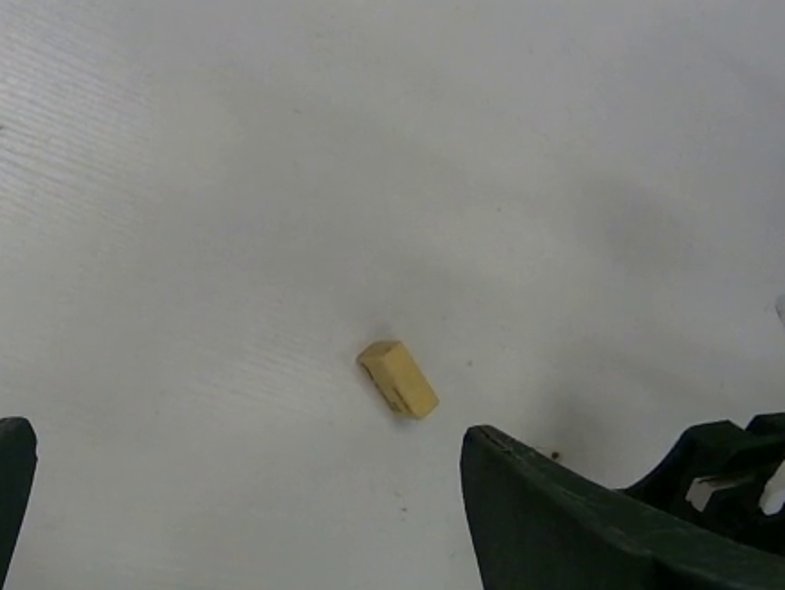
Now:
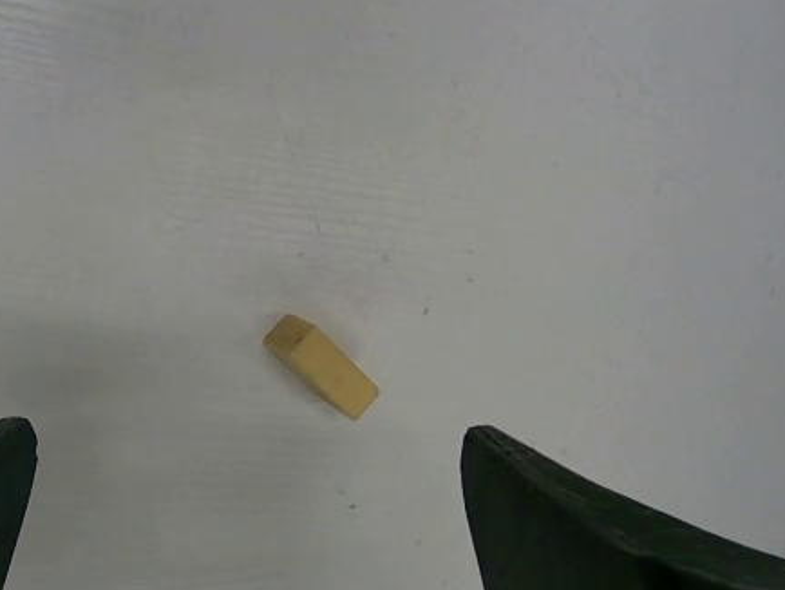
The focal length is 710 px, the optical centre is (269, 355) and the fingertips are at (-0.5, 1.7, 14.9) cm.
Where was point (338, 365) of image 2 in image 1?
[411, 376]
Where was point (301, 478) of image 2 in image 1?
[370, 470]
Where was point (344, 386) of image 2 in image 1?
[414, 393]
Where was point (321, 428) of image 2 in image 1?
[388, 433]
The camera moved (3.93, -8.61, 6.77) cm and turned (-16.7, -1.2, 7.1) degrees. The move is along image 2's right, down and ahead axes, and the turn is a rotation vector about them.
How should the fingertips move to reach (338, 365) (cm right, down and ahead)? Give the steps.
In image 1: (411, 376)
Lens distortion: small
Without the rotation = (411, 376) rotated by (16.7, 1.2, -7.1) degrees = (421, 145)
Disparity in y = 145 - 365 = -220 px
Pixels from centre = 145 - 355 = -210 px
Depth = (focal length * move down - pixels from centre * move ahead) / disparity = (710 * (-8.61) - (-210) * 6.77) / (-220) = (-6113.1 - (-1421.7)) / (-220) = -4691.4 / (-220) = 21.3 cm
Right of the camera = (x - centre x) * depth / focal length = (338 - 269) * 21.3 / 710 = 2.1 cm
Down from the camera = (y - centre y) * depth / focal length = (365 - 355) * 21.3 / 710 = 0.3 cm
Offset = (right, down, depth) - fingertips = (2.1, 0.3, 21.3) - (-0.5, 1.7, 14.9) = (2.6, -1.4, 6.4) cm
Would closing now pinch that exact spot? no
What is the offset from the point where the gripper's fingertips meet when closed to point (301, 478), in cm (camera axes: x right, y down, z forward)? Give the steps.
In image 1: (370, 470)
Lens distortion: small
Without the rotation = (370, 470) rotated by (16.7, 1.2, -7.1) degrees = (386, 248)
Disparity in y = 248 - 478 = -230 px
Pixels from centre = 248 - 355 = -107 px
Depth = (focal length * move down - pixels from centre * move ahead) / disparity = (710 * (-8.61) - (-107) * 6.77) / (-230) = (-6113.1 - (-724.39)) / (-230) = -5388.71 / (-230) = 23.4 cm
Right of the camera = (x - centre x) * depth / focal length = (301 - 269) * 23.4 / 710 = 1.1 cm
Down from the camera = (y - centre y) * depth / focal length = (478 - 355) * 23.4 / 710 = 4.1 cm
Offset = (right, down, depth) - fingertips = (1.1, 4.1, 23.4) - (-0.5, 1.7, 14.9) = (1.6, 2.4, 8.5) cm
Would closing now pinch that exact spot? no
